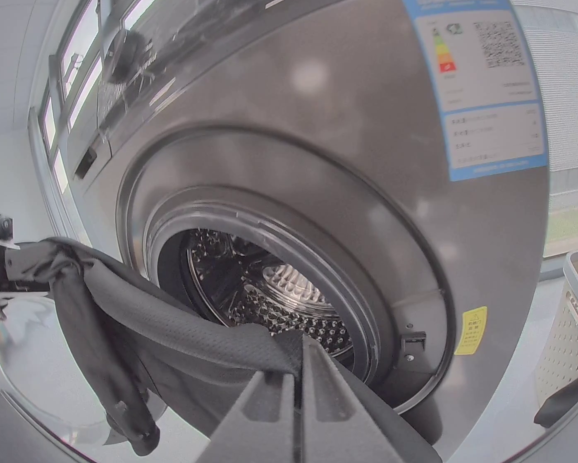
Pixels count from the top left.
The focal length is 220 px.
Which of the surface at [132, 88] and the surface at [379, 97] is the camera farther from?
surface at [132, 88]

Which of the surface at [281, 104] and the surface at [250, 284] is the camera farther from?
surface at [250, 284]

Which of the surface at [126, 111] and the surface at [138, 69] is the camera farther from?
surface at [126, 111]

